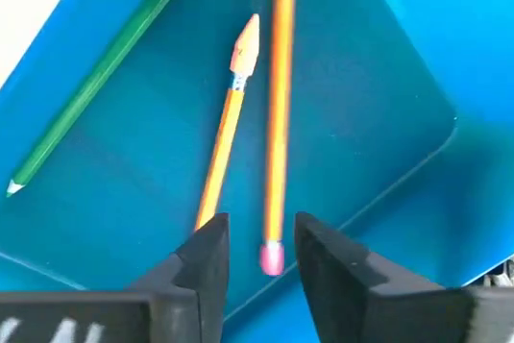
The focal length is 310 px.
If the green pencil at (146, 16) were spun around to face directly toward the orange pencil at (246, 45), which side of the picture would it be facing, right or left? right
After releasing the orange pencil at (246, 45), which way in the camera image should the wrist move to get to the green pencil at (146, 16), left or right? left
